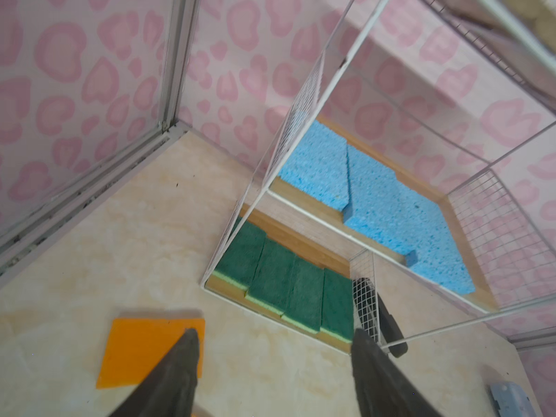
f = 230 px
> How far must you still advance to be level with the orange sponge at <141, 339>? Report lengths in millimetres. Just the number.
134
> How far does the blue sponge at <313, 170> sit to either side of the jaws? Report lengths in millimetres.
right by 43
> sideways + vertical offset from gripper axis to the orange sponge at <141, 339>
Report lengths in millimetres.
left by 163; down by 182
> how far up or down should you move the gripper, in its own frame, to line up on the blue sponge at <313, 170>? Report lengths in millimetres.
up by 16
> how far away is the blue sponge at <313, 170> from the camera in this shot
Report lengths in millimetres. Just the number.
231
